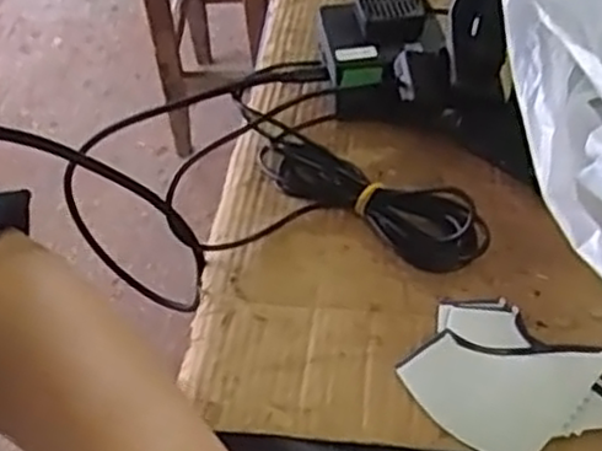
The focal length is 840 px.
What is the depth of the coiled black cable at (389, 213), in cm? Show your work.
Edge pixels: (260, 158), (490, 241)
Actual span ≈ 14.3 cm
Span in the image = √((490 − 260)² + (241 − 158)²) = 245 px
Depth = focal length × actual span ÷ span in the image = 840 × 14.3 ÷ 245 = 49.0 cm
